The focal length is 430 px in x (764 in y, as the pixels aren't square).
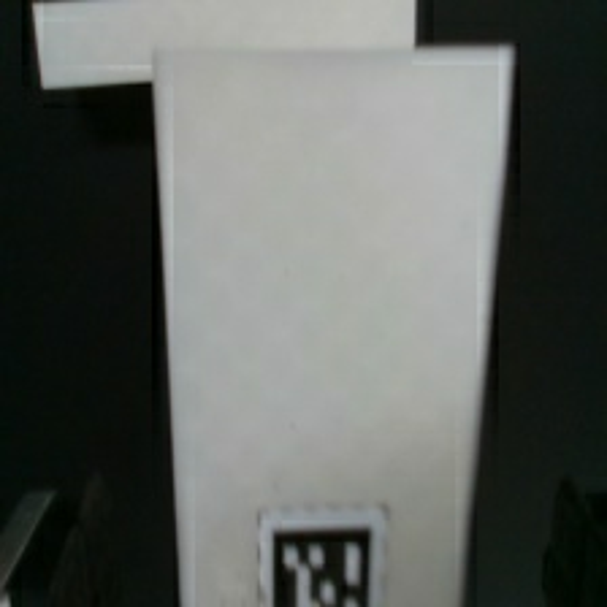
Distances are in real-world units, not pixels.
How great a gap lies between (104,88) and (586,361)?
0.992 feet

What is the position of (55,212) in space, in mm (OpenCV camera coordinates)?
(-142, -27, 242)

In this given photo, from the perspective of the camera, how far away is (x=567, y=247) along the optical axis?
25.9cm

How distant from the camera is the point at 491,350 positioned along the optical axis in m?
0.266

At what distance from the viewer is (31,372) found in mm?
255

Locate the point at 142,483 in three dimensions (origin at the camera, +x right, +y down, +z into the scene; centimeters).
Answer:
(-10.4, 6.5, 26.9)

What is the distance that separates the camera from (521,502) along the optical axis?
28.3 cm

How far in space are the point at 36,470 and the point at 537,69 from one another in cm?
32.5

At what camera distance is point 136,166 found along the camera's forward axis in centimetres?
24.2

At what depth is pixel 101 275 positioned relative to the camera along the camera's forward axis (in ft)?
0.817

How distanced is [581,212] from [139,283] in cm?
26.3

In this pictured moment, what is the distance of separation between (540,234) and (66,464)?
298 millimetres

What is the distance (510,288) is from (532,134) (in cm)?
5.2

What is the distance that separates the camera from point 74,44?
7.99 inches

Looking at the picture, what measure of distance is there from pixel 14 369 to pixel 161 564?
11.0cm

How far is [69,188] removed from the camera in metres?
0.241

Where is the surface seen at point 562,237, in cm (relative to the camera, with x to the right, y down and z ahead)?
(15.3, -2.1, 25.8)

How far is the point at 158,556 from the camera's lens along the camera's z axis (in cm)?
27.7
